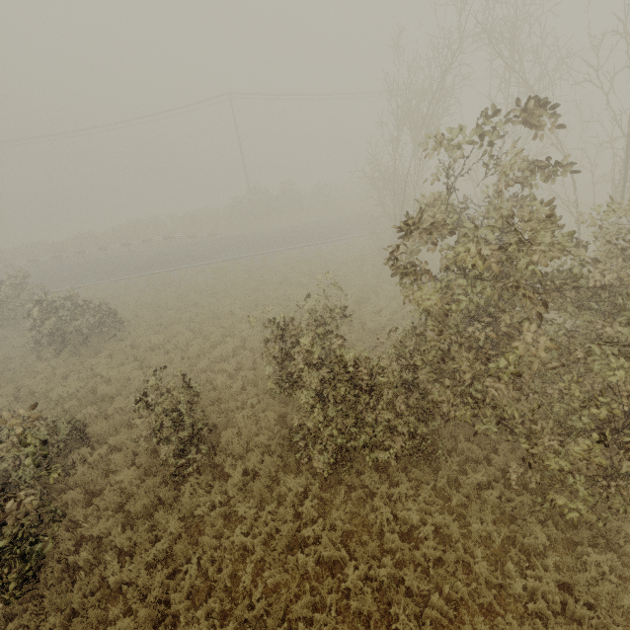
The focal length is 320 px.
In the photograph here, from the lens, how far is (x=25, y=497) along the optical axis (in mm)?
9171

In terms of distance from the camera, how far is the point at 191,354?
45.9 feet

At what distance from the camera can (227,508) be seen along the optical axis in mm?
8002

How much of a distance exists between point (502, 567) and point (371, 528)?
2.71 meters

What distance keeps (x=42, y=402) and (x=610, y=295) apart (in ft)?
57.2

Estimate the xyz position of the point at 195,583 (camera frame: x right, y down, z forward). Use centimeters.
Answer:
(-262, 585, 690)

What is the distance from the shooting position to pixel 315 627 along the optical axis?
6.11 metres

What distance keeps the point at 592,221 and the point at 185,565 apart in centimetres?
1106

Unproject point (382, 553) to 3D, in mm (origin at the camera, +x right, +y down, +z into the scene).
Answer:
(1498, 5290, 7019)

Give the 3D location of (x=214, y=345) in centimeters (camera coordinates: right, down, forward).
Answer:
(-475, 142, 1494)

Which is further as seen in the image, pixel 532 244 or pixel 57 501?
pixel 57 501

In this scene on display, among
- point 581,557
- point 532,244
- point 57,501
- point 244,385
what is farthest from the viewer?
point 244,385

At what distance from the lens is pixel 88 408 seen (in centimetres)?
1129

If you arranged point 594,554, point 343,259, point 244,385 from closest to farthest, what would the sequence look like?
point 594,554, point 244,385, point 343,259

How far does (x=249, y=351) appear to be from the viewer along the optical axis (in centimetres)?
1402

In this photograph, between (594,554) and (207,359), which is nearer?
(594,554)

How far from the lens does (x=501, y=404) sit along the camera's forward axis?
6.80 metres

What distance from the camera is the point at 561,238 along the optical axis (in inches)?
176

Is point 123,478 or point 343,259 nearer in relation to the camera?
point 123,478
